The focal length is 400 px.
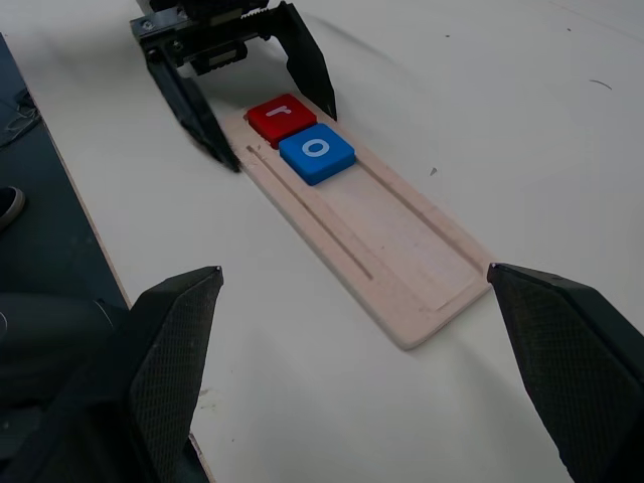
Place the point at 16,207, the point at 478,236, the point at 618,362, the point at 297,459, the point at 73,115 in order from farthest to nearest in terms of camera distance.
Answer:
the point at 16,207
the point at 73,115
the point at 478,236
the point at 297,459
the point at 618,362

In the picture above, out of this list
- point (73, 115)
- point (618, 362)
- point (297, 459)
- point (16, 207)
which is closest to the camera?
point (618, 362)

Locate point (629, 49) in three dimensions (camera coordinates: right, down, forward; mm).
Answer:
(231, -140, 290)

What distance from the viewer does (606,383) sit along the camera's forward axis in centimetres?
6.2

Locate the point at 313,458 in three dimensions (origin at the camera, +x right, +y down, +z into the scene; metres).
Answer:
(-0.001, 0.079, 0.142)

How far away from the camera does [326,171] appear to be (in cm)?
21.7

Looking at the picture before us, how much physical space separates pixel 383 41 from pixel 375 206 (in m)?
0.167

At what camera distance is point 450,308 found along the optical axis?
6.66 inches

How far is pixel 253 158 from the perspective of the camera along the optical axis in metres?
0.231

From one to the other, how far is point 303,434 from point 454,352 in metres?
0.070

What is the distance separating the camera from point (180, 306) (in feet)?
0.248

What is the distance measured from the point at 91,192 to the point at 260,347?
0.141 m

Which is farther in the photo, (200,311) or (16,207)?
(16,207)

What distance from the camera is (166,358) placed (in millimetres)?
68

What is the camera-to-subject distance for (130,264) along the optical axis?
199mm

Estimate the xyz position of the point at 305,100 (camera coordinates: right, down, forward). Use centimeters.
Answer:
(-0.7, -9.2, 26.0)

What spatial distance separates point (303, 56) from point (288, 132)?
0.172 ft

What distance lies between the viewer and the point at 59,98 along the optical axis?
0.937 feet

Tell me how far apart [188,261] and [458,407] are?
0.450ft

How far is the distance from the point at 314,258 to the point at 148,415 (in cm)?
13.9

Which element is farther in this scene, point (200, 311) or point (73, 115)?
point (73, 115)

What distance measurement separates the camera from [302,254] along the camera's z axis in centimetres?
19.8
